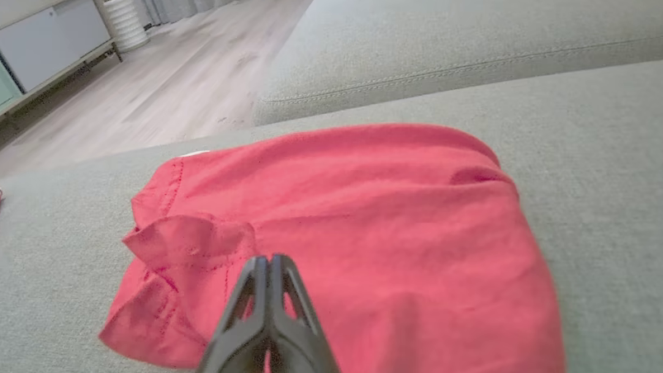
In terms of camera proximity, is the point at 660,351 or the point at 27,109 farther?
the point at 27,109

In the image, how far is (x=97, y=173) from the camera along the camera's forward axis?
1.276 feet

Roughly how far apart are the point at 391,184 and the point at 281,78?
0.47m

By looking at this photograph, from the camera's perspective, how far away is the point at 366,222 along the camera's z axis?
0.16 m

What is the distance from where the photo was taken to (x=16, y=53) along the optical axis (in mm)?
2013

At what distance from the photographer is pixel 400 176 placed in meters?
0.18

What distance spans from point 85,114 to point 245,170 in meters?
2.24

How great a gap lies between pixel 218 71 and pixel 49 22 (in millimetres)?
1184

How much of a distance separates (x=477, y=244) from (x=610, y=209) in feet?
0.32

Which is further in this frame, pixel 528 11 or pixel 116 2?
pixel 116 2

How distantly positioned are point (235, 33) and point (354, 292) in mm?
2714

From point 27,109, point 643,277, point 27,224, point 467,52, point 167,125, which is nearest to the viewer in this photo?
point 643,277

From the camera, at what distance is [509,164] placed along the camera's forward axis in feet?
0.83

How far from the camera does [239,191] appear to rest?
0.19m

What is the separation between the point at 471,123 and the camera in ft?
1.00

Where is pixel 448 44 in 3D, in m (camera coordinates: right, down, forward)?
(0.138, -0.170, 0.541)

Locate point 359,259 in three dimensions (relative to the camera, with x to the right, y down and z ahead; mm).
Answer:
(10, 27, 149)

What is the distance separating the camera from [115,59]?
2.97 metres

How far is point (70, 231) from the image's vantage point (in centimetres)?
29.6

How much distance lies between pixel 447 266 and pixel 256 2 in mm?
3482

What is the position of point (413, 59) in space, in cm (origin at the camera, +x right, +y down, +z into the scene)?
(9.7, -15.4, 54.4)

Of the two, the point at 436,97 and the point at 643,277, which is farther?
the point at 436,97

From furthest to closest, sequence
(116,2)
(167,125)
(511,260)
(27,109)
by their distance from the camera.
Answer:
(116,2), (27,109), (167,125), (511,260)
